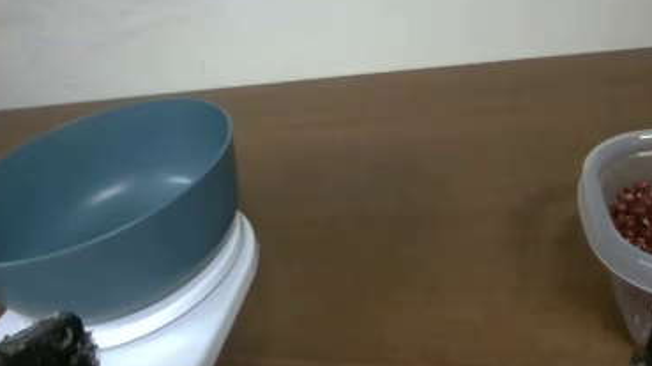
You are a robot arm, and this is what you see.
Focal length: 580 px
Relative to the gripper, the white scale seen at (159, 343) is on the left.
The remaining forward travel before the fingers are even with the white scale is 16.3 cm.
